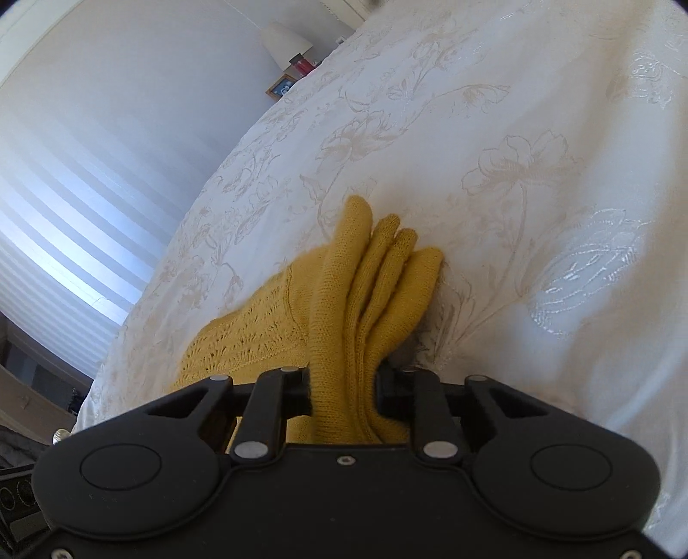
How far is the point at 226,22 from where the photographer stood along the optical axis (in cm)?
120.1

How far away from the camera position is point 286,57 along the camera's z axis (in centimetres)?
121.3

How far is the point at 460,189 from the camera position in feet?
0.545

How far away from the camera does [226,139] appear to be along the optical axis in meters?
1.381

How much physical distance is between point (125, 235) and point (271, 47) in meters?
1.130

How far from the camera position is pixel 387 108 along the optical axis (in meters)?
0.270

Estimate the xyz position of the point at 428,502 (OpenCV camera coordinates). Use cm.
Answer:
(1.3, 3.6, 4.3)

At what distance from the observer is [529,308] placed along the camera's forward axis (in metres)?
0.106

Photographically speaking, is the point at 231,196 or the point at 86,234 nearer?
the point at 231,196

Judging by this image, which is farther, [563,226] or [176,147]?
[176,147]

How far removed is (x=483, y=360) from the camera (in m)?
0.110

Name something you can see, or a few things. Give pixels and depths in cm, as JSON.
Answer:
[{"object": "bedside lamp", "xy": [288, 43], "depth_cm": 117.6}, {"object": "stacked folded layers", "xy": [374, 267], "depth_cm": 12.6}]

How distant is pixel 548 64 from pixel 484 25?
0.114 metres

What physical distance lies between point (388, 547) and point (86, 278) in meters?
1.650

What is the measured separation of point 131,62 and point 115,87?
0.513 ft

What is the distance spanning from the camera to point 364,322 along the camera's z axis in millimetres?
115

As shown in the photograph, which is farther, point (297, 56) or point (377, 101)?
point (297, 56)

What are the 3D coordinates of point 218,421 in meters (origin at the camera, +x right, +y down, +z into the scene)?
(-0.033, 0.035, 0.072)
